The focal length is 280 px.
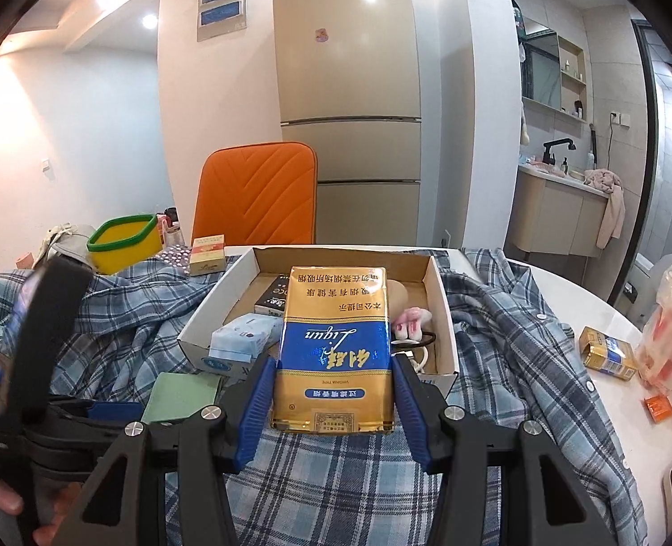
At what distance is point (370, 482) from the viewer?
0.478 feet

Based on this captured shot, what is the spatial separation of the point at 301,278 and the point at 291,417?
7.2 centimetres

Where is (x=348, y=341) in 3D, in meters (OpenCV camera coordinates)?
(0.006, 0.031, 0.121)

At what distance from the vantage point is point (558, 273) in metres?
1.61

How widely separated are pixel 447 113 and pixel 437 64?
0.33m

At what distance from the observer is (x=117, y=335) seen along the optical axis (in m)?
0.24

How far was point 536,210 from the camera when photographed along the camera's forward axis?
1.03 m

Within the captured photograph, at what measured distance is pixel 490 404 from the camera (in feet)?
0.60

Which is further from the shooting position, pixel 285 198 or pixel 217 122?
pixel 217 122

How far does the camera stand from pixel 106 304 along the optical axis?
237 mm

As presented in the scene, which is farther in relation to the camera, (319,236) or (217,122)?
(217,122)

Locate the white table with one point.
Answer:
(570, 299)

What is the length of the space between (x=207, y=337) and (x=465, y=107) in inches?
50.38

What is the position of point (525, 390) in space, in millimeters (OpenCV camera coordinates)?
(168, 100, 182)

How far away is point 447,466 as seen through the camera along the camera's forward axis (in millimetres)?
58

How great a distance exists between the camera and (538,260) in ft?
5.22

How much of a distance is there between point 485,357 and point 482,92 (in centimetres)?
111.3

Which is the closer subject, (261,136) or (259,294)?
(259,294)
